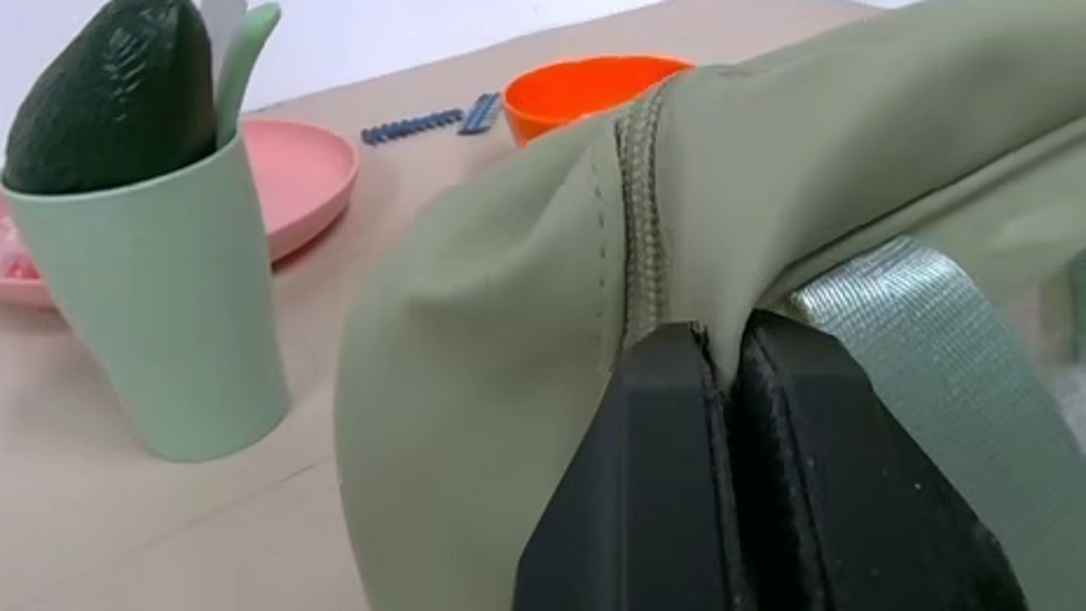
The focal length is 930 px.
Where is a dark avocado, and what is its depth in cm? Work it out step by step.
Pixel: (111, 92)
Endpoints: (28, 97), (212, 84)
Apparent span = √((212 − 28)² + (97 − 84)²) = 184 px
Actual span ≈ 5.5 cm
Distance from the camera = focal length × actual span ÷ apparent span = 930 × 5.5 ÷ 184 = 27.8 cm
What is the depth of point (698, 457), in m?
0.068
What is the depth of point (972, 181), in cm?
11.8
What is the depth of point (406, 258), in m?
0.129
